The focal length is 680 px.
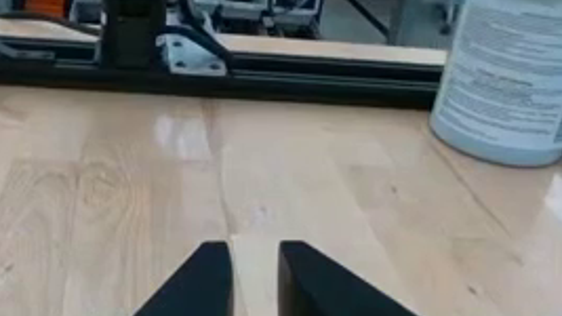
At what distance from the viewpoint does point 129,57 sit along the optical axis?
576mm

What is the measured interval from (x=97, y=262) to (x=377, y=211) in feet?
0.64

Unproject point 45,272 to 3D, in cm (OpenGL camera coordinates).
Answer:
(-12.6, -6.1, -34.9)

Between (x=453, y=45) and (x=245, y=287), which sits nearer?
(x=245, y=287)

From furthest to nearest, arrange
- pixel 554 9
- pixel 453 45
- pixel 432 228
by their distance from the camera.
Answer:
pixel 453 45
pixel 554 9
pixel 432 228

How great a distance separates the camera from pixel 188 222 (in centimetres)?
41.5

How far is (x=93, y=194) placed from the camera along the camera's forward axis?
0.43 meters

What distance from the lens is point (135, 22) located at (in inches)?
22.32

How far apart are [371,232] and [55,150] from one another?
0.22 m

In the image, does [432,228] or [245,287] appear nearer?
[245,287]

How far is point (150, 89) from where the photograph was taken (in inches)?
22.85

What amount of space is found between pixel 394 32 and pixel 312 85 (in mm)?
2108

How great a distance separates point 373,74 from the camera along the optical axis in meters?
0.66

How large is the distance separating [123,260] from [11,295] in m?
0.07

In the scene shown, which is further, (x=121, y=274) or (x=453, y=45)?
(x=453, y=45)

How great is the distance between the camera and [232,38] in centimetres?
72.4

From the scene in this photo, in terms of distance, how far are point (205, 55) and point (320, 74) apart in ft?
0.36

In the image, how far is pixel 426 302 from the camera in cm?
38.6

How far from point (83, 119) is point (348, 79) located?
0.814 feet

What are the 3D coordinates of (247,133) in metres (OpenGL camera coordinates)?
(-0.029, 0.019, -0.543)

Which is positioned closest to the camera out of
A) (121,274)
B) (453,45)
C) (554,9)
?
(121,274)

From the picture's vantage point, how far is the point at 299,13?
2.24m

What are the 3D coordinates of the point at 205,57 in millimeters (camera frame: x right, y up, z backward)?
(-70, 90, -606)
